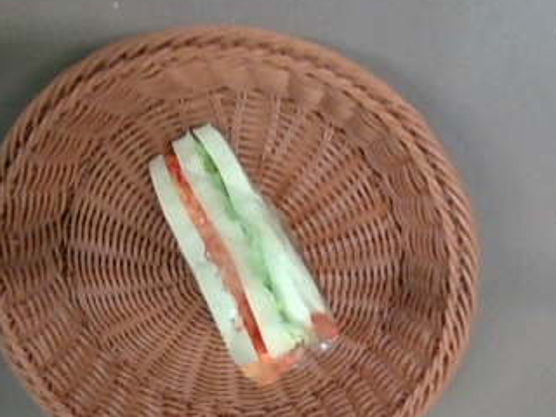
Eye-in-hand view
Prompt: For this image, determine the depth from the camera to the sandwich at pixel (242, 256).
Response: 34.2 cm.

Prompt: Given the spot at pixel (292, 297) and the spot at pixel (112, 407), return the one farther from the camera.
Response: The spot at pixel (112, 407).

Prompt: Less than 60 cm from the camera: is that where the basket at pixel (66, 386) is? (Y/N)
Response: Y.

